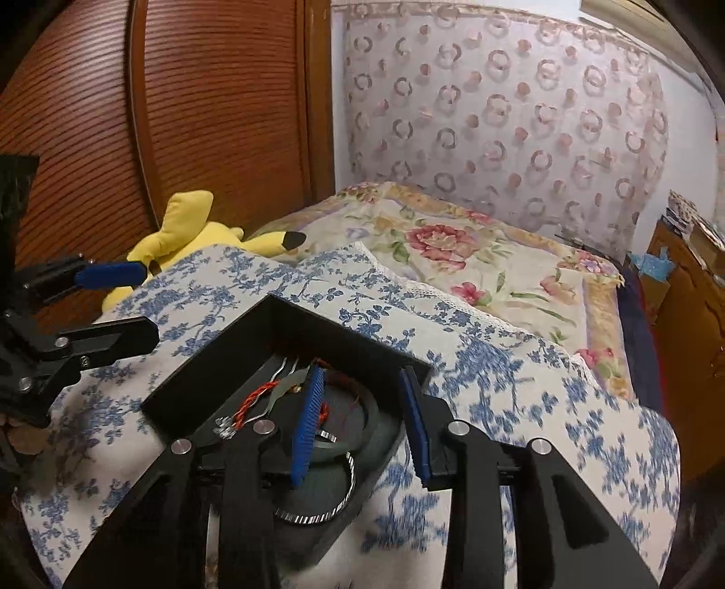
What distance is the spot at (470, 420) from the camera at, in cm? about 17.9 centimeters
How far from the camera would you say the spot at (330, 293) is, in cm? about 29.0 centimeters
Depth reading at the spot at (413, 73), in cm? about 137.1 centimeters
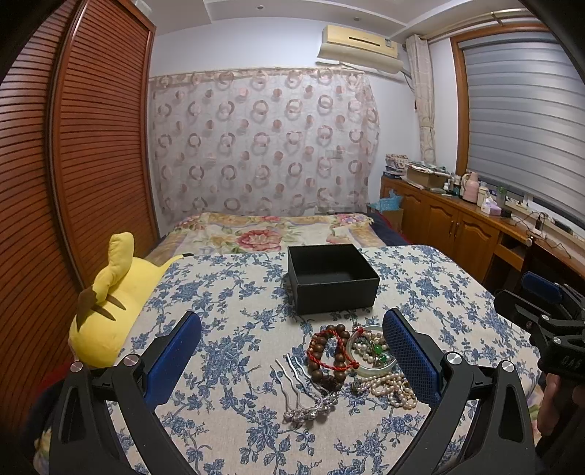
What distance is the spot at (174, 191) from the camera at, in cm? about 201.1 centimeters
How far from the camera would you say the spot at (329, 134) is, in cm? about 200.5 centimeters
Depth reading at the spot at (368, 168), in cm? about 219.6 centimeters
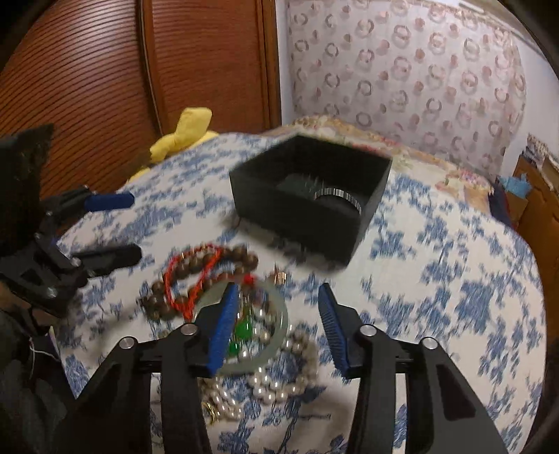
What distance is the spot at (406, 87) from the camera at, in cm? about 127.0 centimeters
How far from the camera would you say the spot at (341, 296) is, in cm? about 16.0 centimeters
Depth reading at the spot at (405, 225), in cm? about 21.4 centimeters
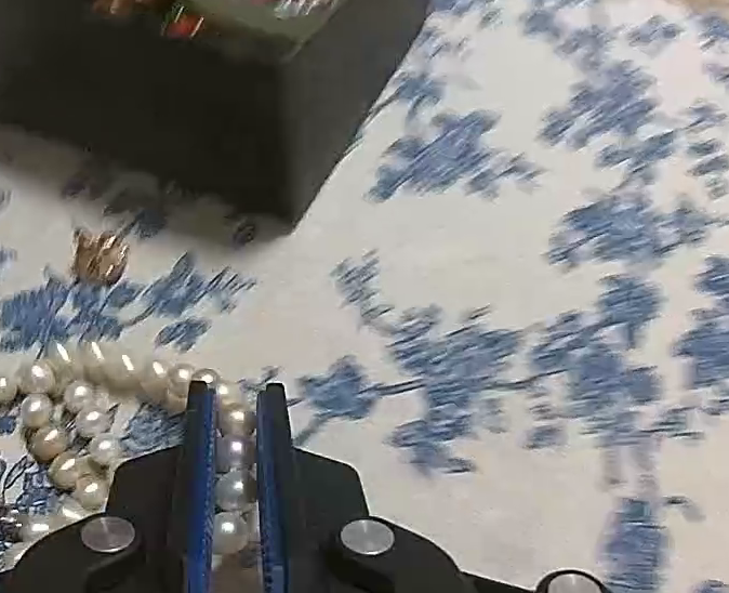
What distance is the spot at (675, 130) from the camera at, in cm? about 22.5 centimeters
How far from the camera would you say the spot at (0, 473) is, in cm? about 13.7 centimeters
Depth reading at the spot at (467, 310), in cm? about 17.4 centimeters
